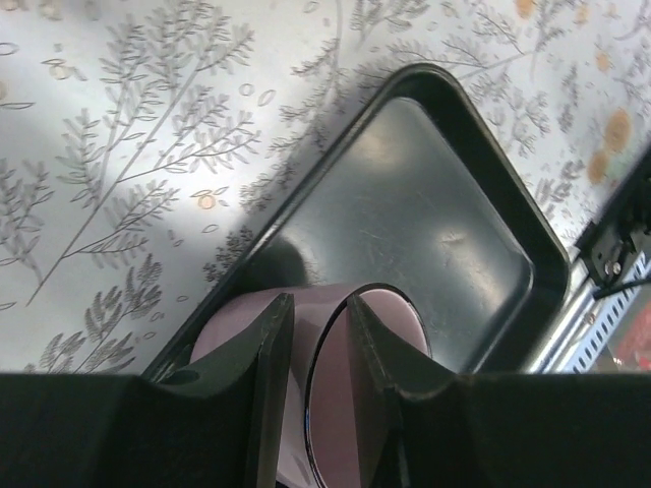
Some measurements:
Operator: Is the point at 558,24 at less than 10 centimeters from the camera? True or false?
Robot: false
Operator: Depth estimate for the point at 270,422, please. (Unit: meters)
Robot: Somewhere near 0.084 meters.
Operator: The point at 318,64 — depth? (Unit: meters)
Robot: I'd say 0.220 meters.
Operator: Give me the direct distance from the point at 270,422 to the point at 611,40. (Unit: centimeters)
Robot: Approximately 41.5 centimeters.
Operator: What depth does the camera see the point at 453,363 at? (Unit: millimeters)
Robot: Depth: 312 millimeters.
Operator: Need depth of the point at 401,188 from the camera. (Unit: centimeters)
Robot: About 25.9 centimeters from the camera.
